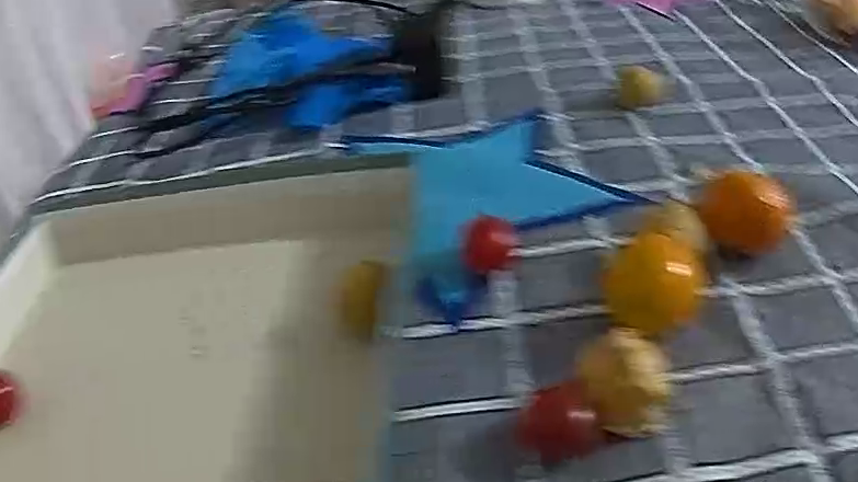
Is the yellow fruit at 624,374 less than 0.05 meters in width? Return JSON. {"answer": true}
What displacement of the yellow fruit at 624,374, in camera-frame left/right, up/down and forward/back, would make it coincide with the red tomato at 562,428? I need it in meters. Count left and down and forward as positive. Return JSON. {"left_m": 0.018, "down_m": 0.015, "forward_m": -0.002}
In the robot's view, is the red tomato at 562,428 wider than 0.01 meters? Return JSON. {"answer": true}
